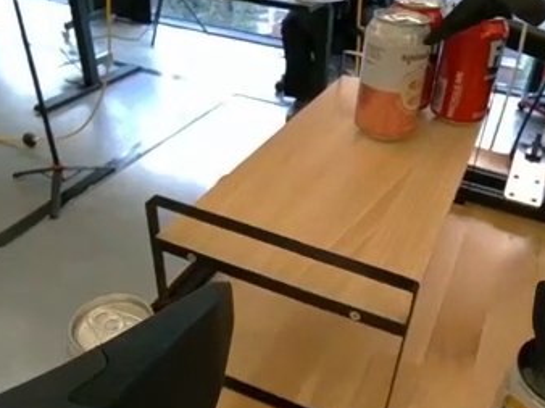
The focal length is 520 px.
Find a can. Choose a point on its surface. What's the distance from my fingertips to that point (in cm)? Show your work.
Where the fingertips would meet: pixel (378, 303), depth ≈ 11.0 cm
Can: pixel (395, 54), depth ≈ 50.5 cm
Ahead = object depth − fingertip depth = 50.5 − 11.0 = 39.5 cm
Right of the fingertips ≈ 5.3 cm
Down from the fingertips ≈ -17.2 cm
Total distance = √(ahead² + right² + down²) = √(39.5² + 5.3² + (-17.2)²) = 43.4 cm
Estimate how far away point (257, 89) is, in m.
3.121
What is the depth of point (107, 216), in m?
2.003
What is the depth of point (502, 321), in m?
0.555
